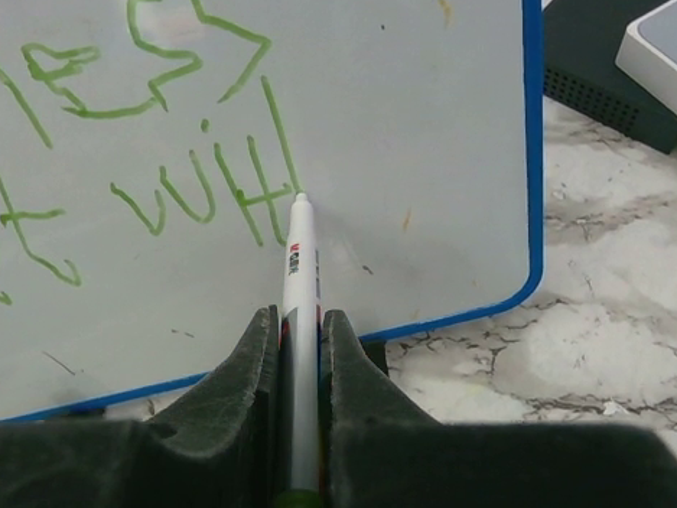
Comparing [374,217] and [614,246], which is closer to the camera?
[374,217]

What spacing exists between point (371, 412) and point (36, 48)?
151 millimetres

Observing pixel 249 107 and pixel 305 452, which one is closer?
pixel 305 452

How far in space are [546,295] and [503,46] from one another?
13.5 centimetres

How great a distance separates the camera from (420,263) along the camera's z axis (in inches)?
8.95

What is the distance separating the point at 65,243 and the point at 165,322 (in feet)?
0.175

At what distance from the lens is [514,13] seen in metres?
0.171

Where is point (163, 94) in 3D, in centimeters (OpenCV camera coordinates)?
(-5.5, -5.1, 17.8)

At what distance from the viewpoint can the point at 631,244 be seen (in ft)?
0.902

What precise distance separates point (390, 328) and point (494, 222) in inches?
2.56

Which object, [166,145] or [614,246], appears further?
[614,246]

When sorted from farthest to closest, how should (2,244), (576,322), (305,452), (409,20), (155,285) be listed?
(576,322) → (155,285) → (2,244) → (409,20) → (305,452)

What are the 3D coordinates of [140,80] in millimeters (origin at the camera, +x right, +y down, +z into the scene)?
(-62, -54, 175)

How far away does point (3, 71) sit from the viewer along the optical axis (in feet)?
0.551

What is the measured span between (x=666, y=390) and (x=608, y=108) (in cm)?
14.6

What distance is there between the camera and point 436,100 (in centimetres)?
18.6

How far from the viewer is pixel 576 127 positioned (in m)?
0.310

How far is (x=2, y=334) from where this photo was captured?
0.230 meters

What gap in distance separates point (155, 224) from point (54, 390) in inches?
4.13

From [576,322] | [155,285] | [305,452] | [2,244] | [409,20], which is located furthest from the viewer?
[576,322]

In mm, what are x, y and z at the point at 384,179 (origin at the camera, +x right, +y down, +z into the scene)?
(16, -27, 202)

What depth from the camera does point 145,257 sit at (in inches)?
8.58

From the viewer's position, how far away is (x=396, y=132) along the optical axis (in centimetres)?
19.2
